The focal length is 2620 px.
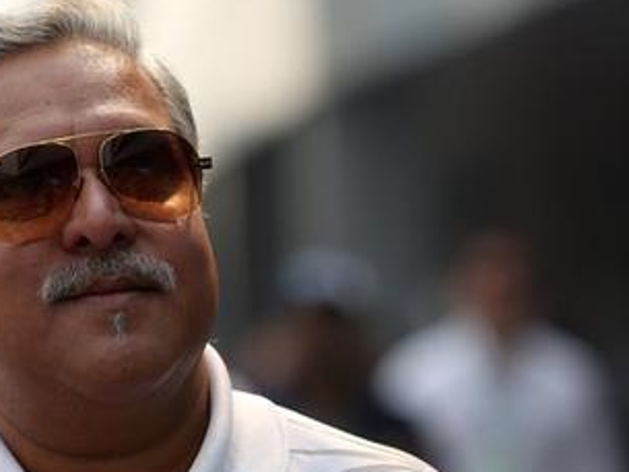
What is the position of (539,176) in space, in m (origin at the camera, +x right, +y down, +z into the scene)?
(1.92, -0.51, 22.56)

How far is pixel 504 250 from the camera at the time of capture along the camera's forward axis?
9.92 metres

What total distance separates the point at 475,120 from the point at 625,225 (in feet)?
4.88

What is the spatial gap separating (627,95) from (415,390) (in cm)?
934

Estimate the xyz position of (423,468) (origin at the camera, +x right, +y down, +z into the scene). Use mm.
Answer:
(135, 289, 3256)

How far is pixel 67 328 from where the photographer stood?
10.3ft

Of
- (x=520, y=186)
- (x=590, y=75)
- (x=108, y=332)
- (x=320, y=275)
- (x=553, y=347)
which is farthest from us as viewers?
(x=520, y=186)

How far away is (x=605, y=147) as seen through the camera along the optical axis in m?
21.1

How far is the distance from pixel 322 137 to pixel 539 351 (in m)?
13.8

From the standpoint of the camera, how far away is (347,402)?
806cm

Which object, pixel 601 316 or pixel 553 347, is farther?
pixel 601 316

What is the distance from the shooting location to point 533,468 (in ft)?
31.9

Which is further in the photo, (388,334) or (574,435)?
(388,334)

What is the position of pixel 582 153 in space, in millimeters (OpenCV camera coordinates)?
(2196, -677, 21669)

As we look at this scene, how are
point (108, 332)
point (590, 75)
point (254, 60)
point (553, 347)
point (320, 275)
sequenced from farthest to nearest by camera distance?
point (254, 60), point (590, 75), point (553, 347), point (320, 275), point (108, 332)

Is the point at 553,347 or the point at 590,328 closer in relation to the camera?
the point at 553,347

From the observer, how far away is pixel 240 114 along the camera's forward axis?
29399mm

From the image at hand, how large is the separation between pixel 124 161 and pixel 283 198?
25105mm

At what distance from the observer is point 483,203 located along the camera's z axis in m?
22.7

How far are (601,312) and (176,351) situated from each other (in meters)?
18.4

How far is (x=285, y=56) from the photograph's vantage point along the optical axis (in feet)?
79.8

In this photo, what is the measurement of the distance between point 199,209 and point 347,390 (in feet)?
15.9

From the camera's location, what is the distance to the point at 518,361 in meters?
9.90
